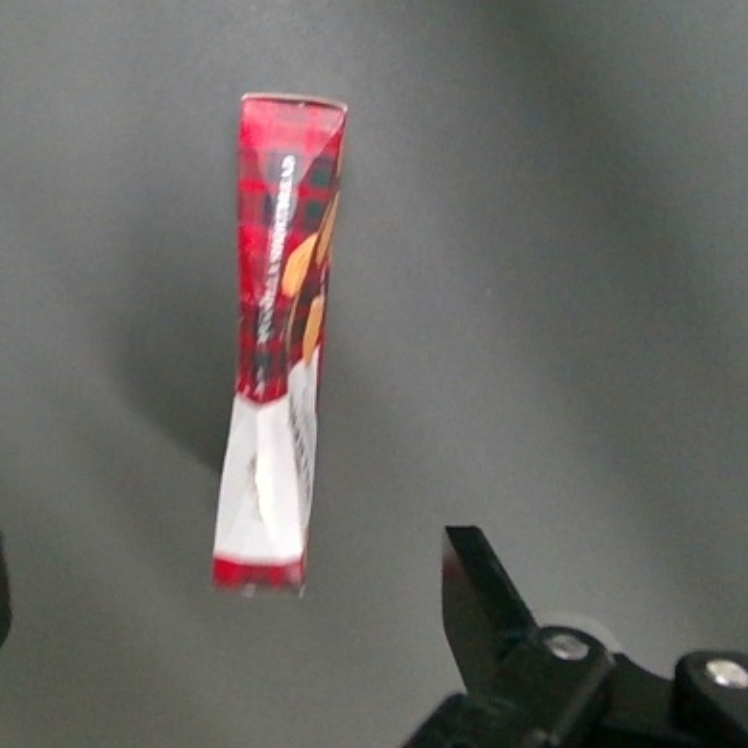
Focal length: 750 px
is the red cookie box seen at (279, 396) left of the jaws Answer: Nope
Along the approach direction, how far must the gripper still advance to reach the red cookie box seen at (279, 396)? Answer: About 14.4 centimetres
